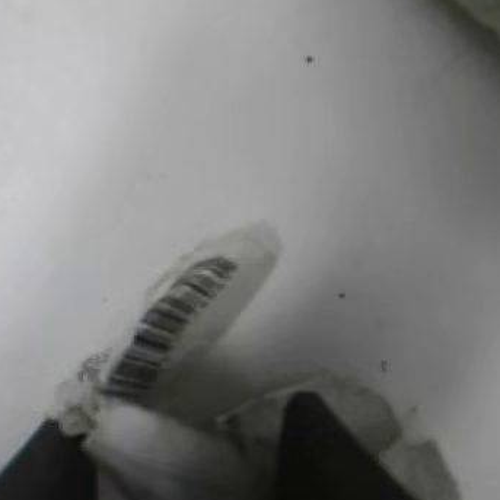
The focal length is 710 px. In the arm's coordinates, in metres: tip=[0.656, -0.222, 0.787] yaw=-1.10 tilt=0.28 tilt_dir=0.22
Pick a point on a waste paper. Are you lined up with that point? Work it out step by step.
Waste paper: pixel (194, 314)
Going straight down, the gripper lands at: (190, 458)
Offset right in the picture ≈ 0.000 m
Offset up in the picture ≈ 0.026 m
Picture right, in the arm's axes = (cos(yaw), sin(yaw)) = (cos(-1.10), sin(-1.10)) = (0.454, -0.891)
Picture up, in the arm's axes = (-sin(yaw), cos(yaw)) = (0.891, 0.454)
Move = offset right × picture right + offset up × picture up = 0.000 × (0.454, -0.891) + 0.026 × (0.891, 0.454) = (0.023, 0.012) m
Target = tip + move = (0.656, -0.222) + (0.023, 0.012) = (0.679, -0.210) m
Distance to move = √(0.023² + 0.012²) = 0.026 m
Lined up (within 0.02 m)? 0.026 ≥ 0.02, so no
